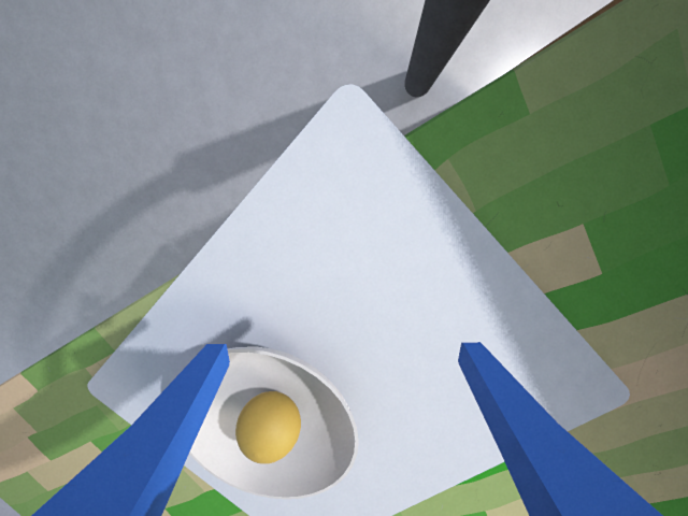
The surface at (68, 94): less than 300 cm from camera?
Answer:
yes
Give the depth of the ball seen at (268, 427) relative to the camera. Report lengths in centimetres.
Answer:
24.7 cm
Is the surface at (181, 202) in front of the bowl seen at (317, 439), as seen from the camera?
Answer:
no
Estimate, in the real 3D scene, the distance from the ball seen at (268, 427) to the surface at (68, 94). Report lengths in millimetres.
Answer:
1583 mm
